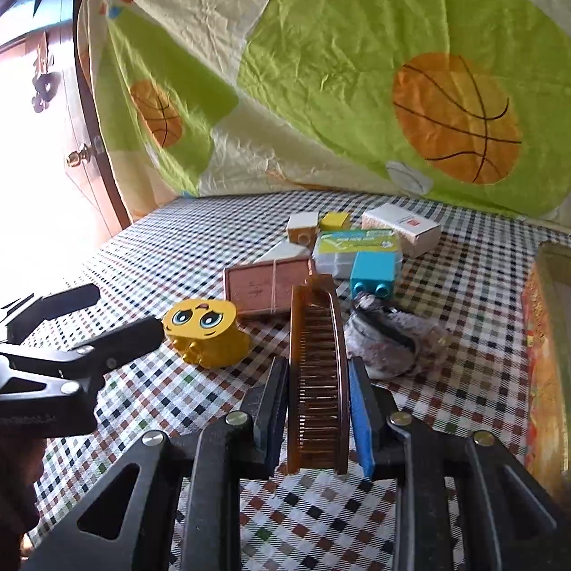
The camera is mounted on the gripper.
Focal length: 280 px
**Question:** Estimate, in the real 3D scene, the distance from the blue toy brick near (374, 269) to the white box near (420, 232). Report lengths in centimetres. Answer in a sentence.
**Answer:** The Euclidean distance from the blue toy brick near (374, 269) to the white box near (420, 232) measures 8.2 centimetres.

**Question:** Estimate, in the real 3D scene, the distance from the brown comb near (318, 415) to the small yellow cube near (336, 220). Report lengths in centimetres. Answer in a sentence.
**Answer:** The Euclidean distance from the brown comb near (318, 415) to the small yellow cube near (336, 220) measures 22.1 centimetres.

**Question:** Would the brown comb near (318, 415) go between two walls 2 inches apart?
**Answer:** yes

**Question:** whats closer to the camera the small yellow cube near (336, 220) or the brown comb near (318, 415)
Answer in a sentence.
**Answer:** Of the two, the small yellow cube near (336, 220) and the brown comb near (318, 415), the one nearest the camera is the brown comb.

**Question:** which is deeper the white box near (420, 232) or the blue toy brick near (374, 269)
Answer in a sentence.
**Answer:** From the camera's viewpoint, the farther of the white box near (420, 232) and the blue toy brick near (374, 269) is the white box.

